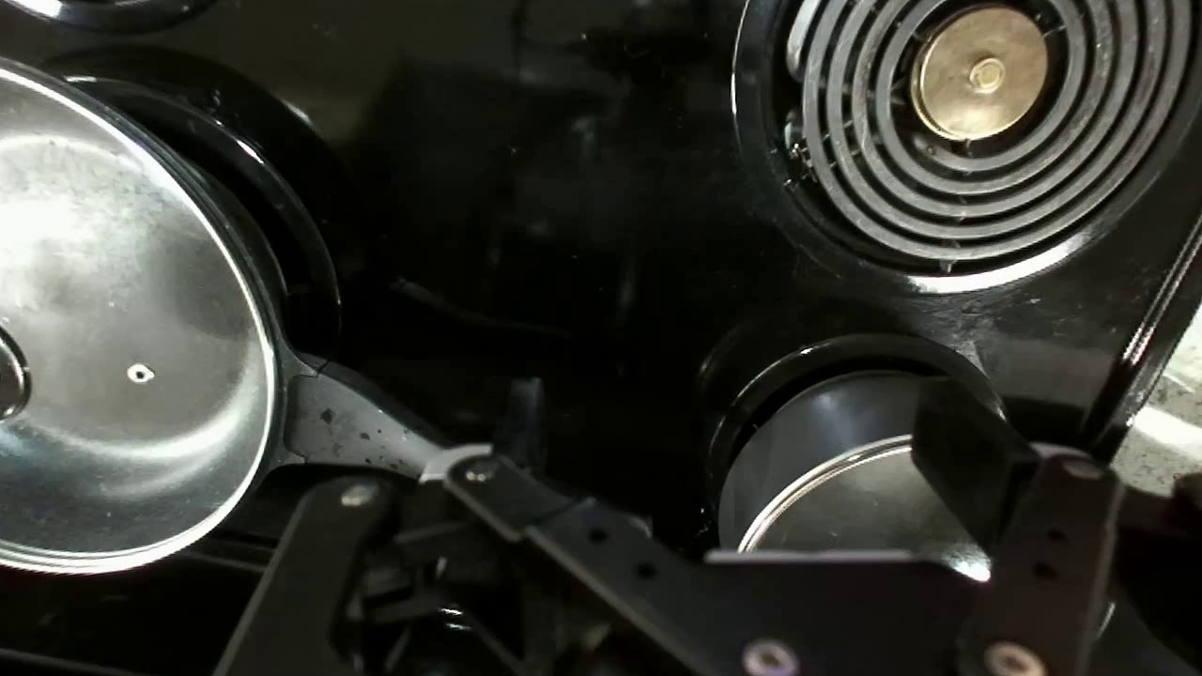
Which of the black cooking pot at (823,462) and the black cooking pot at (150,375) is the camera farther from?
the black cooking pot at (150,375)
